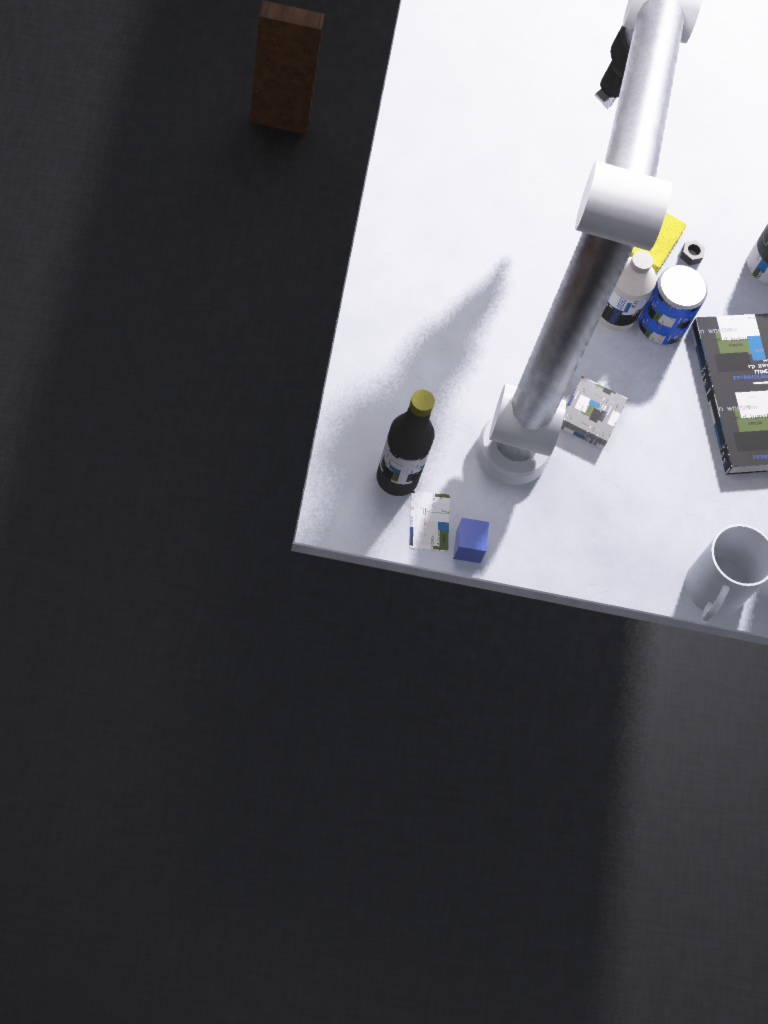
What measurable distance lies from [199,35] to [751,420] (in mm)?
1903

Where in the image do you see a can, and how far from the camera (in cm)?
(672, 304), 228.2 cm

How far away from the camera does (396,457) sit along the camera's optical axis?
2.122 m

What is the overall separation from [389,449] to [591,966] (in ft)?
4.175

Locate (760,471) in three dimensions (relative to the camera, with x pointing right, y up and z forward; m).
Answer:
(0.545, 0.059, 2.314)

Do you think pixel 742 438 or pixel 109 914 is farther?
pixel 109 914

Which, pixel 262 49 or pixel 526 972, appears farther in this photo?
pixel 262 49

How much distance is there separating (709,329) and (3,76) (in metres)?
1.898

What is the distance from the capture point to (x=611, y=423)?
7.495ft

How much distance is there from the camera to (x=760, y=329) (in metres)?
2.381

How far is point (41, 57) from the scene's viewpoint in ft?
11.724

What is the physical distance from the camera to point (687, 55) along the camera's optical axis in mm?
2610

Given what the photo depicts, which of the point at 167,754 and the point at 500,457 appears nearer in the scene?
the point at 500,457

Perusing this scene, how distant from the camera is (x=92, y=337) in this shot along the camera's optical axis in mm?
3309

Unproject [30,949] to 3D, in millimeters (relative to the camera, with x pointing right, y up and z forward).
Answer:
(-621, -768, 2809)

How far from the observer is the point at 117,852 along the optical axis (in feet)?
9.501

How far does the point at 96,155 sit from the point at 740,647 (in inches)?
68.01

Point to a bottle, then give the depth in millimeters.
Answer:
[630, 293], 2287 millimeters

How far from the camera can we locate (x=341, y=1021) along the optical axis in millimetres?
2830
